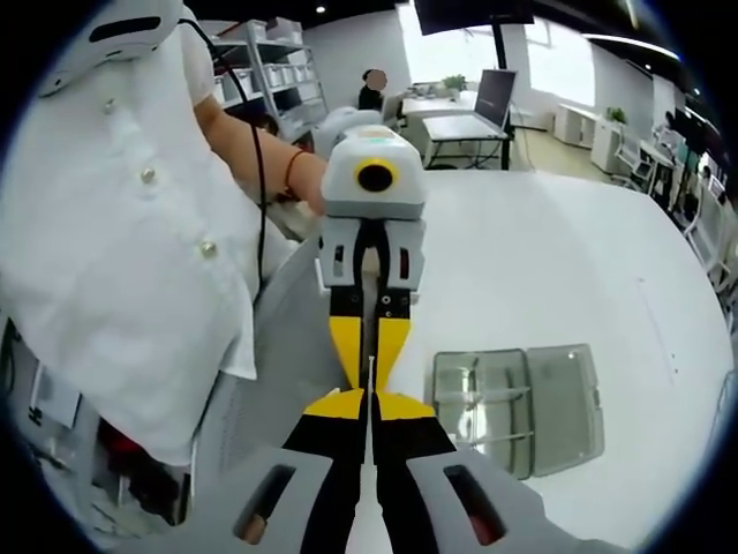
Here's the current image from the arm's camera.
### How much farther off is pixel <516, 195> than the box located at <484, 409>?
(a) 0.292 metres
(b) 0.518 metres
a

